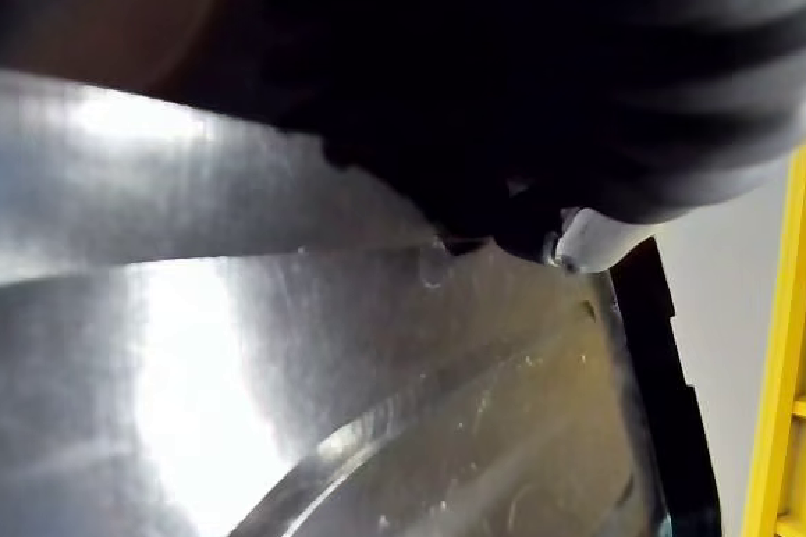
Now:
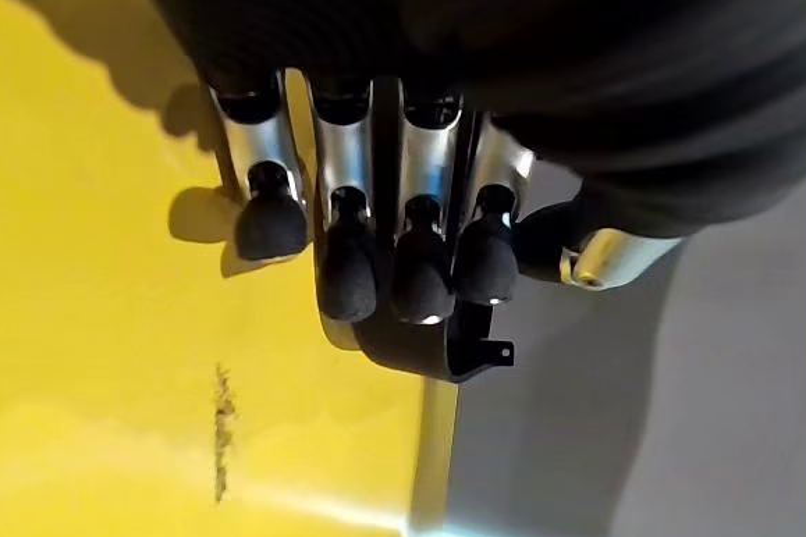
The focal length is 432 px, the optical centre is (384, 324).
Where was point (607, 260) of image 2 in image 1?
on the gripper
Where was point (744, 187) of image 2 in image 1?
on the gripper
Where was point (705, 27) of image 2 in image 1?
on the gripper
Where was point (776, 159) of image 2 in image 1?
on the gripper
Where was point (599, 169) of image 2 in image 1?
on the gripper
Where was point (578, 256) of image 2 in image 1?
on the gripper
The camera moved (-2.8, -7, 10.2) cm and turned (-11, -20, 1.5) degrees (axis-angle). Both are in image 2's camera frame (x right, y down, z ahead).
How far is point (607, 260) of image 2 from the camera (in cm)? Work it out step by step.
In image 1: it moves with the camera, so can't triangulate
Depth by eye: about 10.3 cm
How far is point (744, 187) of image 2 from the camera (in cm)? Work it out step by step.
In image 1: it moves with the camera, so can't triangulate
Depth by eye: about 6.1 cm
